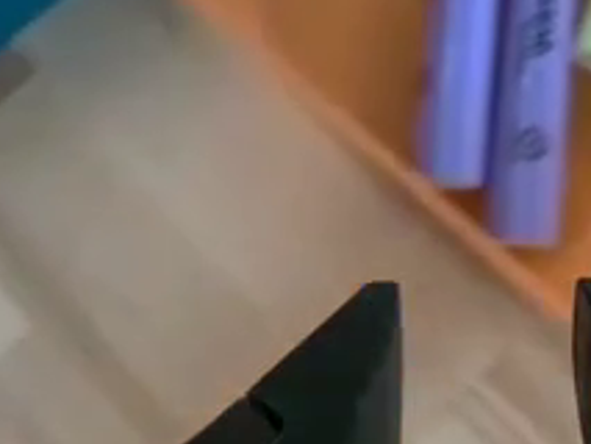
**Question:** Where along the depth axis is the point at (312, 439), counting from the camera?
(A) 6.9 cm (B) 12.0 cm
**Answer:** (A) 6.9 cm

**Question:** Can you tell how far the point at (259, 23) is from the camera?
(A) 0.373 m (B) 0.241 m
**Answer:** (B) 0.241 m

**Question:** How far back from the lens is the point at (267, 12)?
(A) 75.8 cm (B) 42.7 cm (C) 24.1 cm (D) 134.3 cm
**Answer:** (C) 24.1 cm

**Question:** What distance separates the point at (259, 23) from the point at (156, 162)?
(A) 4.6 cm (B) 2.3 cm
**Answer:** (A) 4.6 cm

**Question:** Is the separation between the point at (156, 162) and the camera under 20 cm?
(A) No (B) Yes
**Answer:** (A) No

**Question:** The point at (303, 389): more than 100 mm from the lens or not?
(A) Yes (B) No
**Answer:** (B) No

